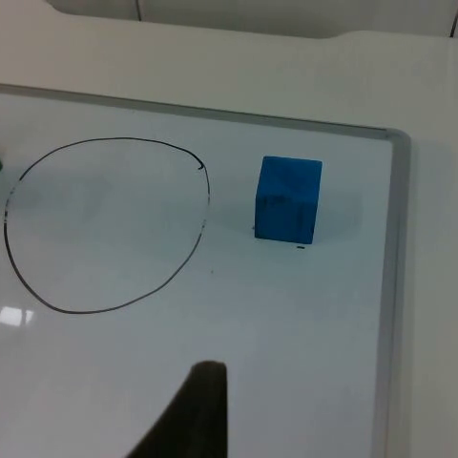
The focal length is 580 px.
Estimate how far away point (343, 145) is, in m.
0.564
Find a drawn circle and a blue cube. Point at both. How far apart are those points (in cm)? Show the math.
Drawn circle: pixel (105, 221), depth ≈ 50.3 cm
Blue cube: pixel (289, 181), depth ≈ 45.8 cm
Offset across the image ≈ 15.9 cm
Depth offset = 50.3 - 45.8 = 4.5 cm
Distance = √(offset across the image² + depth offset²) = √(15.9² + 4.5²) = 16.5 cm
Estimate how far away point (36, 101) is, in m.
0.616
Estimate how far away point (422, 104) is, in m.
0.612
